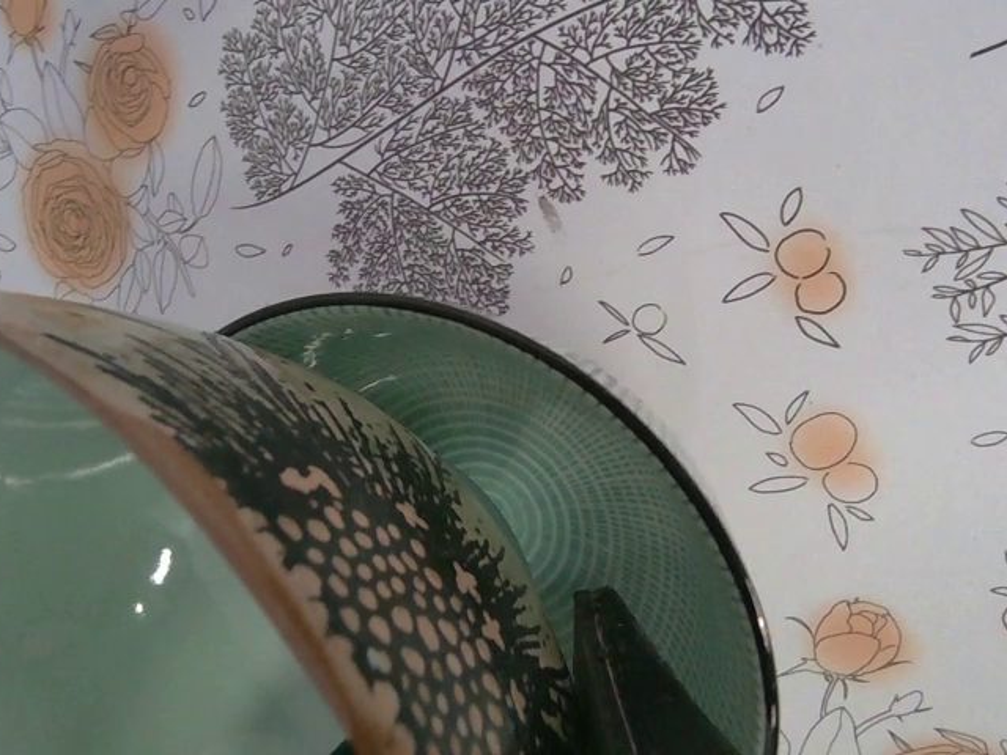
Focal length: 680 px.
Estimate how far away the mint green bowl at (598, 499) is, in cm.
15.5
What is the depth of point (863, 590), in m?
0.14
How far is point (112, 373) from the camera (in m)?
0.06
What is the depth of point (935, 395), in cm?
12.5
